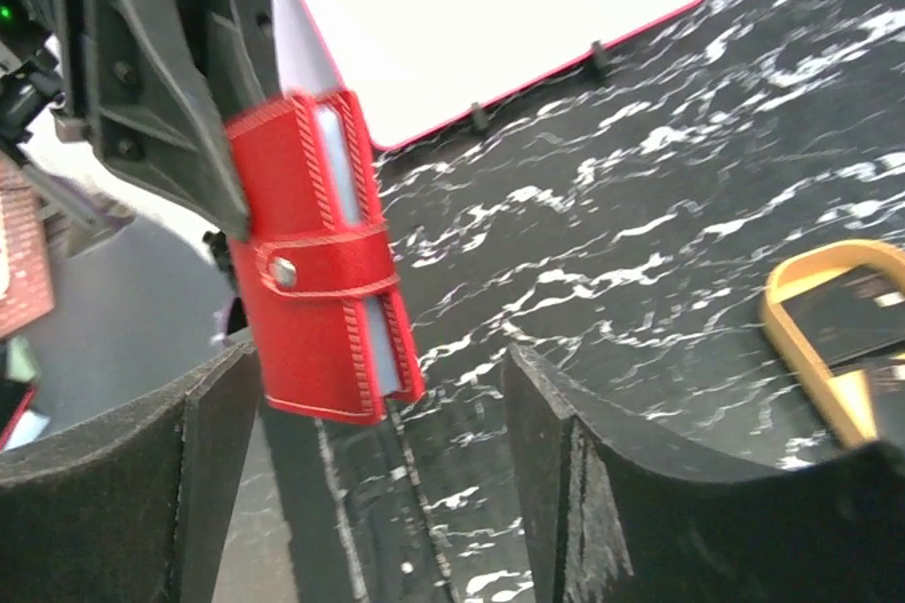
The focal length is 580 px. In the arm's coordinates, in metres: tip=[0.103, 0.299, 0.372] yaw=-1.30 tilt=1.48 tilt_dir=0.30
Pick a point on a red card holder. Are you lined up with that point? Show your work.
Red card holder: pixel (314, 266)
Going straight down, the gripper lands at: (541, 569)
Offset right in the image ≈ -0.022 m
Offset up in the image ≈ 0.036 m
Image right, in the arm's axes = (cos(yaw), sin(yaw)) = (cos(-1.30), sin(-1.30)) = (0.267, -0.964)
Image up, in the arm's axes = (-sin(yaw), cos(yaw)) = (0.964, 0.267)
Move = offset right × image right + offset up × image up = -0.022 × (0.267, -0.964) + 0.036 × (0.964, 0.267) = (0.029, 0.031) m
Target = tip + move = (0.103, 0.299) + (0.029, 0.031) = (0.132, 0.330) m
Length of the move = √(0.029² + 0.031²) = 0.042 m
Lined up (within 0.02 m)? 0.042 ≥ 0.02, so no
